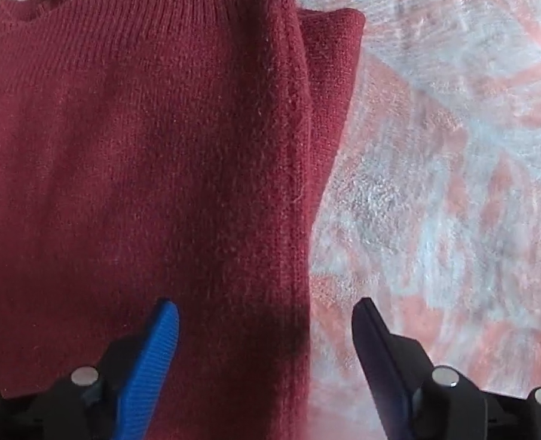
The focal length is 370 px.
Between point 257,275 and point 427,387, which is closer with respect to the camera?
point 427,387

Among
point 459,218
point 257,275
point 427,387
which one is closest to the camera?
point 427,387

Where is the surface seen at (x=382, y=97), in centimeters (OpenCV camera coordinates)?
(5.5, -5.9, 16.6)

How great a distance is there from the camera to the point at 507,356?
141 mm

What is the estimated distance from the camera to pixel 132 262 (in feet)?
0.495

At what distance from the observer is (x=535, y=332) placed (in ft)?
0.455

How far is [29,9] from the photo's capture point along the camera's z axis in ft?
0.759

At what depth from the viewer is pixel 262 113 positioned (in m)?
0.139

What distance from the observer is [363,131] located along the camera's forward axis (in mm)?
167

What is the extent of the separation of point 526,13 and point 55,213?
291 mm

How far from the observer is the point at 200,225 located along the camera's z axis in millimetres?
143

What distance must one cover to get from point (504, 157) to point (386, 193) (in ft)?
0.213

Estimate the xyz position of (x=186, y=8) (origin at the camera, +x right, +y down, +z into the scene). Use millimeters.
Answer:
(-43, -109, 165)

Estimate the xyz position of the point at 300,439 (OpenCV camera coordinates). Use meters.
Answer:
(0.012, 0.087, 0.127)

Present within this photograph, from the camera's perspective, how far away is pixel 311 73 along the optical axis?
0.150m

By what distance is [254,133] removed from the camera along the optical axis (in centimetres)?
13.9

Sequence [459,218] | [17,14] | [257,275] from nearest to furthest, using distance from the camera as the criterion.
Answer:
[257,275] → [459,218] → [17,14]

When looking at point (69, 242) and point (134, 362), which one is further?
point (69, 242)

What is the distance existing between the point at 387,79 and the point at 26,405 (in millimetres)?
192

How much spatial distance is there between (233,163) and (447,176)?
0.098 m

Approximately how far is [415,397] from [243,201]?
0.301 feet

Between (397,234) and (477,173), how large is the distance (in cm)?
5.0
